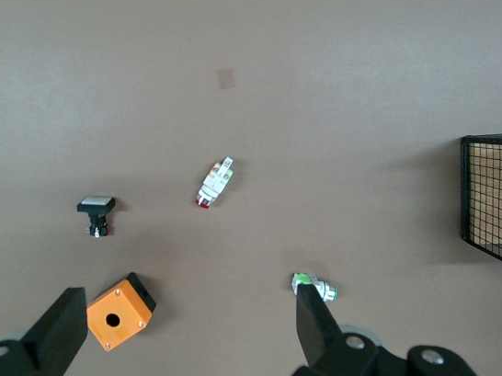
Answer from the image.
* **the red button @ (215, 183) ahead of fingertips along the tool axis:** 36.7 centimetres.
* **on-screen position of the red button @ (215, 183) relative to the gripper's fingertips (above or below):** Above.
